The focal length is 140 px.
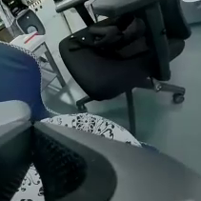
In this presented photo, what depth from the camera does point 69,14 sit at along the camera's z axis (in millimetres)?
1429

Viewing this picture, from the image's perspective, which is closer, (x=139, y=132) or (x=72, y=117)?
(x=72, y=117)

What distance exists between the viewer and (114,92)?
0.521m

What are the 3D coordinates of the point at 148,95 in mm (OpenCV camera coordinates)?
(298, -22, 989)

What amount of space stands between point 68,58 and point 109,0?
16.91 inches

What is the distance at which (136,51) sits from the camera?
0.526 metres

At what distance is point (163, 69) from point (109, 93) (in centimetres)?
19.7

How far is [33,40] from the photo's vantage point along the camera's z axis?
879mm

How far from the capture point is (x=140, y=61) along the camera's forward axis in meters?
0.526

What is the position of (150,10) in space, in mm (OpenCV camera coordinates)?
(143, -206, 338)

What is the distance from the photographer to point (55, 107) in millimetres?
1086

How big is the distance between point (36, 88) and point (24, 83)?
0.049 metres

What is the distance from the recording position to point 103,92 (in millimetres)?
511

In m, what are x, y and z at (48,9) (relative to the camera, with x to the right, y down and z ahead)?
(-1.265, -2.439, 3.241)

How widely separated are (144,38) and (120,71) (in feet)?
0.490

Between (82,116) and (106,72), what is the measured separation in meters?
0.196

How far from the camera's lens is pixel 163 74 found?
0.533 m

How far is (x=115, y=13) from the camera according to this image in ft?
0.872

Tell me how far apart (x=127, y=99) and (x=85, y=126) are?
0.483m
